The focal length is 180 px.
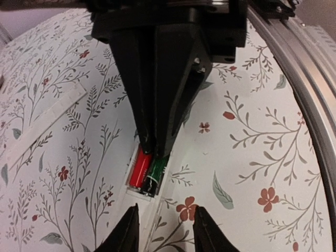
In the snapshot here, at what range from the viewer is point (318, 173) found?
0.372 feet

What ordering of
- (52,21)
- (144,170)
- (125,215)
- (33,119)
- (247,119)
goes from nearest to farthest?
1. (125,215)
2. (144,170)
3. (247,119)
4. (33,119)
5. (52,21)

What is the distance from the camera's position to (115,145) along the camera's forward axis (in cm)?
15.9

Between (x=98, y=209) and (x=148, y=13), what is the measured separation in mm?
149

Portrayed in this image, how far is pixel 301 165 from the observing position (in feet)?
0.396

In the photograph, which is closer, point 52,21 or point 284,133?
point 284,133

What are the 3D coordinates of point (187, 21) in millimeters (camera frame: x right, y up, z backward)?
(10, 51, -79)

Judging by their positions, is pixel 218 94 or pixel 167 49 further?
pixel 218 94

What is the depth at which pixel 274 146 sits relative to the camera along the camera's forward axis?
0.438ft

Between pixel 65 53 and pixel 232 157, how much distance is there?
29.3 centimetres

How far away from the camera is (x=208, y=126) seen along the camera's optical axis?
0.502 ft

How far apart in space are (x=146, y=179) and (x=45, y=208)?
11.9 cm

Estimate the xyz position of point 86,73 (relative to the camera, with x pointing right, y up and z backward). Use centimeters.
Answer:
(-10.6, 6.7, -21.6)

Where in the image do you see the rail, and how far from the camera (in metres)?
(309, 68), 0.163 metres

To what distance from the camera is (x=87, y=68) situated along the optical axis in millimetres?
221

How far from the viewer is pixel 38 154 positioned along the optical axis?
0.169 meters

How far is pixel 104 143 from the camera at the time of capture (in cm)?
16.2

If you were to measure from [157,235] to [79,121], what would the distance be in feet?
0.455
